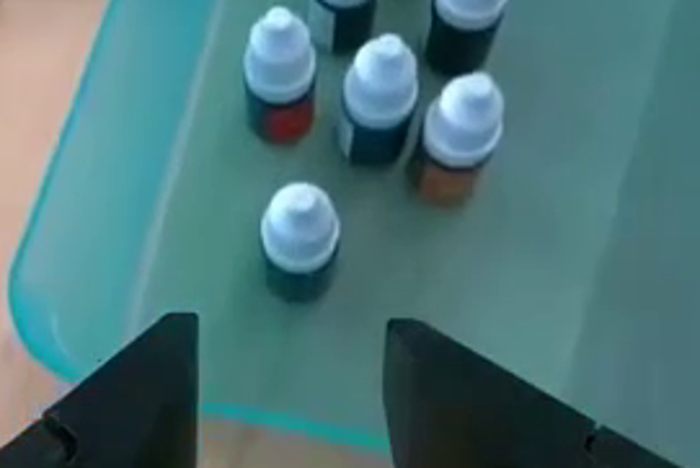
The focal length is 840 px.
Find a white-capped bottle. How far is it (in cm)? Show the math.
Position in the image: (383, 76)
Edges: (342, 99), (417, 99)
Apparent span = 417 - 342 = 75 px
Physical span ≈ 1.8 cm
Distance from the camera = focal length * physical span / apparent span = 840 * 1.8 / 75 = 20.2 cm
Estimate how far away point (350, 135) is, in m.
0.222
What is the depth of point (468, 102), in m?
0.192
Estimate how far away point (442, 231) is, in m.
0.223
